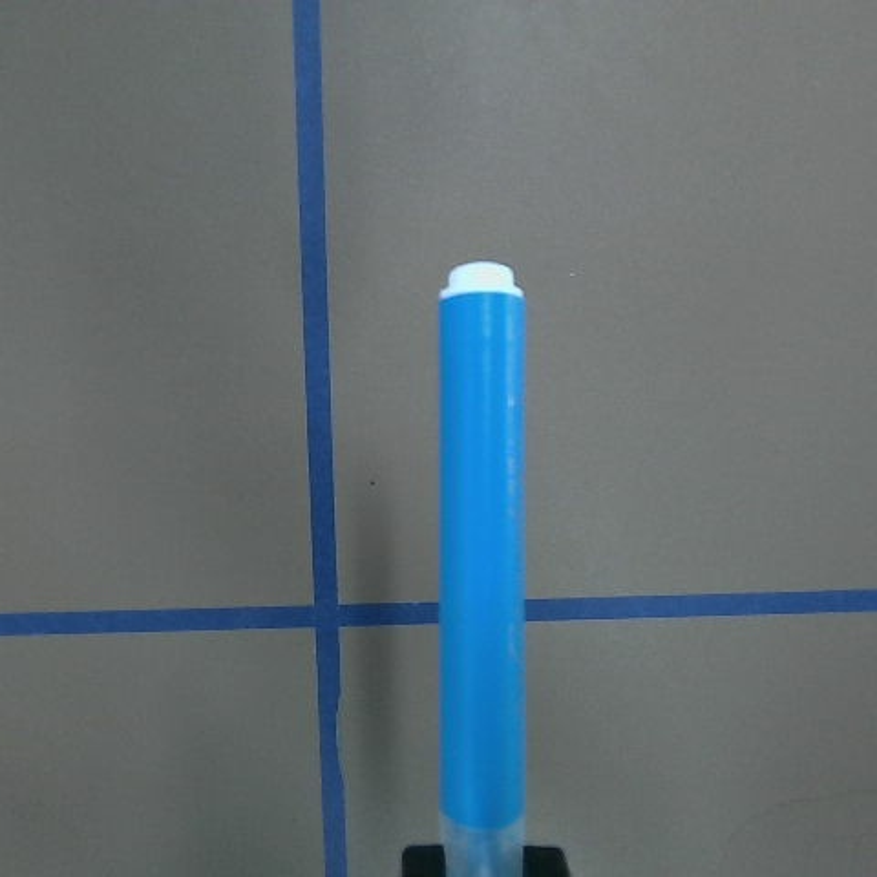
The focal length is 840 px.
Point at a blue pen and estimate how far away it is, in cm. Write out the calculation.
Position in the image: (481, 547)
Opposite edges: (440, 570), (524, 568)
Span in the image = √((524 - 440)² + (570 - 568)²) = 84 px
True span ≈ 1.4 cm
Distance = focal length × true span / span in the image = 840 × 1.4 / 84 = 14.0 cm
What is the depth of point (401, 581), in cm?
35.5
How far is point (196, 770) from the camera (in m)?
0.369
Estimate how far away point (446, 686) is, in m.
0.140
